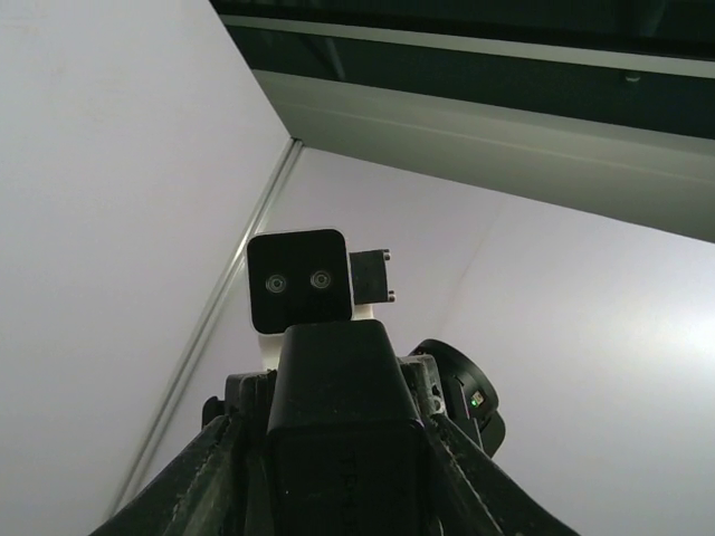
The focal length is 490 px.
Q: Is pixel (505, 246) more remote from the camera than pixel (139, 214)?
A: Yes
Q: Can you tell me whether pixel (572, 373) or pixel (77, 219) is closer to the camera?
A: pixel (77, 219)
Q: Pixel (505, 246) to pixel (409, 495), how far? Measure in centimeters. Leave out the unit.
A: 87.2
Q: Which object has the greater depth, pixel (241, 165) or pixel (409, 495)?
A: pixel (241, 165)
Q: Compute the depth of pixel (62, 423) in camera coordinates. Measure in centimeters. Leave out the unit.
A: 70.6
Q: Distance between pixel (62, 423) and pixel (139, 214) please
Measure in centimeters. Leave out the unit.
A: 34.3
